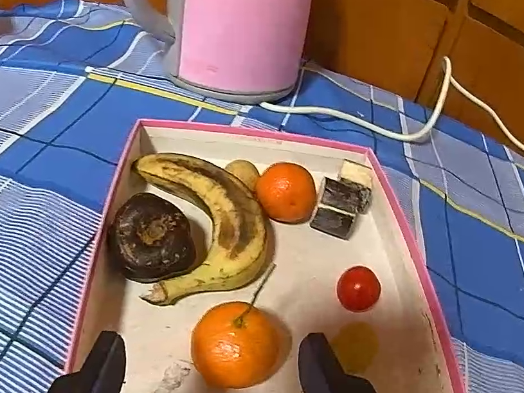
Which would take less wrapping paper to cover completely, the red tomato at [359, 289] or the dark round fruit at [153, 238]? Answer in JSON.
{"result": "the red tomato"}
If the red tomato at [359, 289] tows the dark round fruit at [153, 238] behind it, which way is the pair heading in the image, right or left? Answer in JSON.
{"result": "right"}
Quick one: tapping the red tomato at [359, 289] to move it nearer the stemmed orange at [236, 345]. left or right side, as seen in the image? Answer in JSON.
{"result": "right"}
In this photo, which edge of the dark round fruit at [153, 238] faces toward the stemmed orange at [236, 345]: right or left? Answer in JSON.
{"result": "right"}
